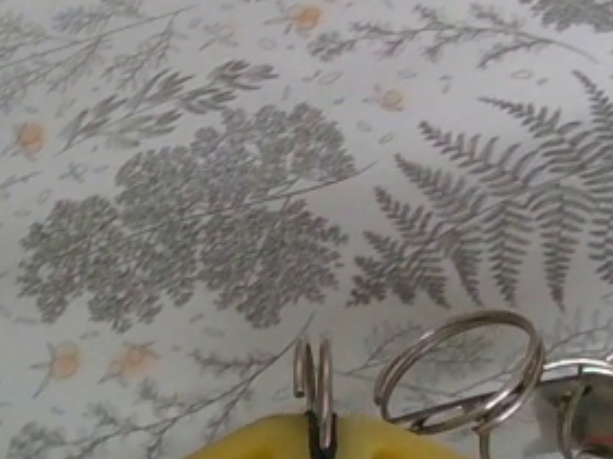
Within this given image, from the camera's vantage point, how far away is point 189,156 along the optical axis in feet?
1.283

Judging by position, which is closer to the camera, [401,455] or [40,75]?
[401,455]

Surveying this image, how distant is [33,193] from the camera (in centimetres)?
39.8

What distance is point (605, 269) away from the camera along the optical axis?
335 millimetres

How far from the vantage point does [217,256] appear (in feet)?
1.204

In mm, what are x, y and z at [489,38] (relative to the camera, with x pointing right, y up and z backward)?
(85, 89, -391)

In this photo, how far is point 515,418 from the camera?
31.3 centimetres

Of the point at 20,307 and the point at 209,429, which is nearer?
the point at 209,429

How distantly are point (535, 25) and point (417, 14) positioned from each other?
5.6 centimetres

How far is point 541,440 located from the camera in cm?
31.0

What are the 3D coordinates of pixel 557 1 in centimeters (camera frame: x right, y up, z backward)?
(11.8, 10.8, -39.4)

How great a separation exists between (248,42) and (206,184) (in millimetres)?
80

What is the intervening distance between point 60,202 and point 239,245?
0.297 feet

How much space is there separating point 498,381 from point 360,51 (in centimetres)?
16.7

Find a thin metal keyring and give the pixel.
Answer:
(318, 379)

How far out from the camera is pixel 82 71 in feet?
1.394

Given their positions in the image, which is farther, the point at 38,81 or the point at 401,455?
the point at 38,81

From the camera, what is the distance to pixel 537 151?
0.362 meters
